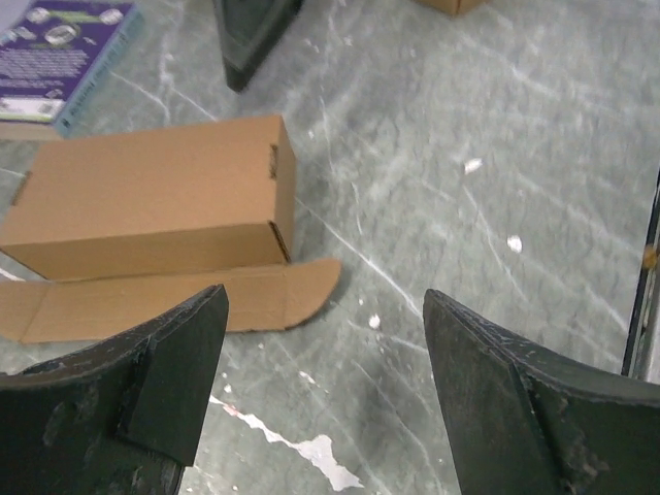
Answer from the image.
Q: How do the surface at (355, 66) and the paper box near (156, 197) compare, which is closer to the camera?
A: The paper box near (156, 197).
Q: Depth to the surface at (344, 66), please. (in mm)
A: The surface at (344, 66) sits about 378 mm away.
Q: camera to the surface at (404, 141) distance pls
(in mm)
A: The depth is 320 mm.
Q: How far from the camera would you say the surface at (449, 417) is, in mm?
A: About 118 mm.
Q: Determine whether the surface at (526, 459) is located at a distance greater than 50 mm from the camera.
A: Yep
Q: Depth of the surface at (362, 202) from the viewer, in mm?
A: Roughly 295 mm from the viewpoint.
